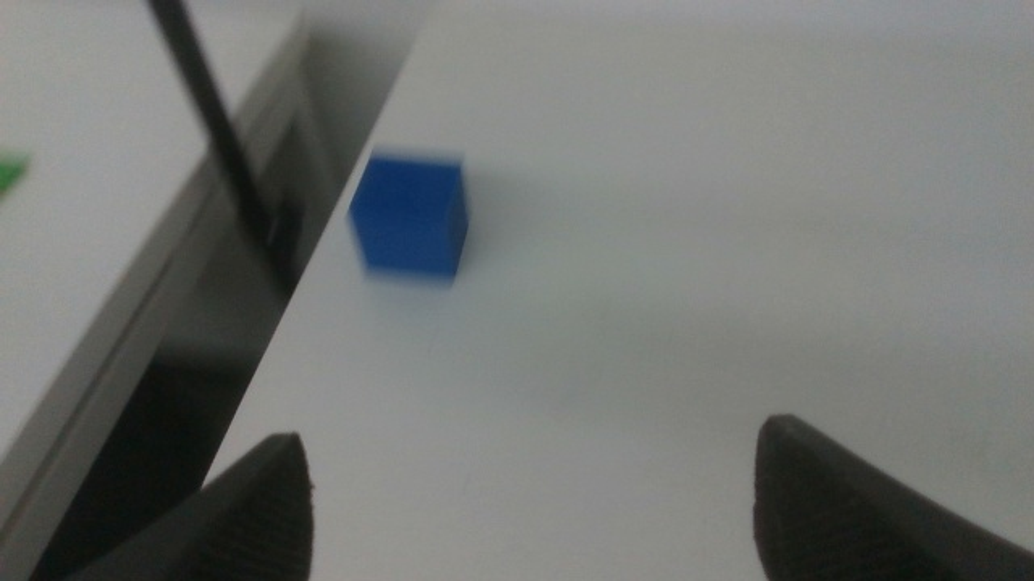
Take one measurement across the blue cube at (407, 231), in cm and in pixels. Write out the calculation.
Real span ≈ 6.5 cm
Edge pixels: (404, 275), (414, 157)
Apparent span = sqrt((414 - 404)^2 + (275 - 157)^2) = 118 px
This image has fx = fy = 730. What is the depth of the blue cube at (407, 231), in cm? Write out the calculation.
Depth = focal length * real span / apparent span = 730 * 6.5 / 118 = 40.2 cm
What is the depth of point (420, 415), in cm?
35.7
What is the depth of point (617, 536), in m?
0.32
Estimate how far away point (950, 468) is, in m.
0.33
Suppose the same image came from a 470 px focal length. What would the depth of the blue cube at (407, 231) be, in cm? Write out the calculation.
Depth = focal length * real span / apparent span = 470 * 6.5 / 118 = 25.9 cm
